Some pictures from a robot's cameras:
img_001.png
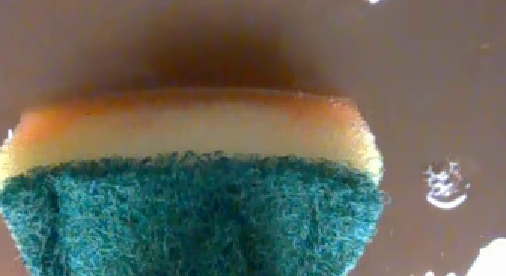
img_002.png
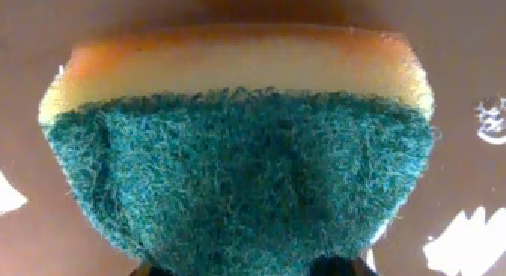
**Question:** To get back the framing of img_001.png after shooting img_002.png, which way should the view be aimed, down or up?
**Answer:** up

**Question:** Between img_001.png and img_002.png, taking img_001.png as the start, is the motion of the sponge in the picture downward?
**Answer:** no

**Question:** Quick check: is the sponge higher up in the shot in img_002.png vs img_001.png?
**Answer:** yes

